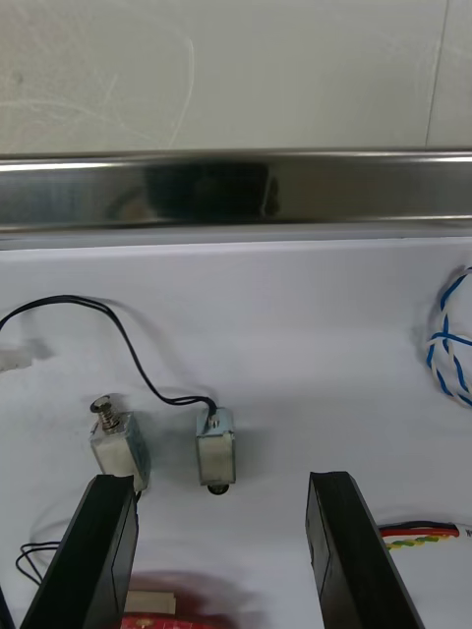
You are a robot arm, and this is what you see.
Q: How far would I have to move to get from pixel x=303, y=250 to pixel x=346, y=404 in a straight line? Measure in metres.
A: 0.051
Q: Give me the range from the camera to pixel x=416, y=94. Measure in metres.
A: 0.087
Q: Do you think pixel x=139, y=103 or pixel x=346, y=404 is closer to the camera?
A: pixel x=139, y=103
